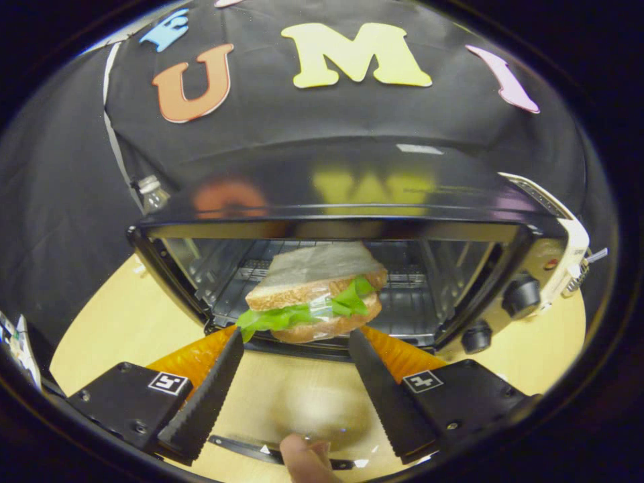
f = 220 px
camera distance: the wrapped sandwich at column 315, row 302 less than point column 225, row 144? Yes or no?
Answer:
Yes.
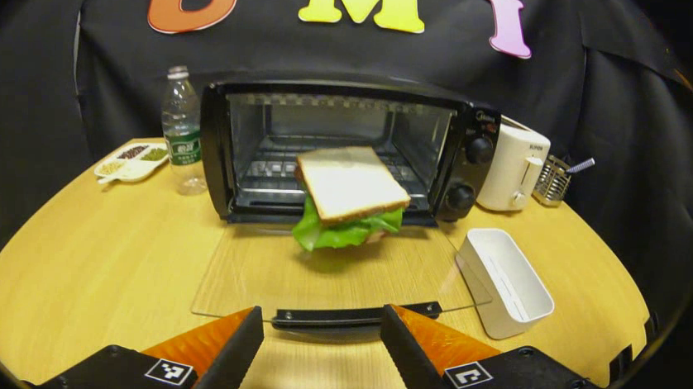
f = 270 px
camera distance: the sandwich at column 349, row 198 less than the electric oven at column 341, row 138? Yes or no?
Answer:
Yes.
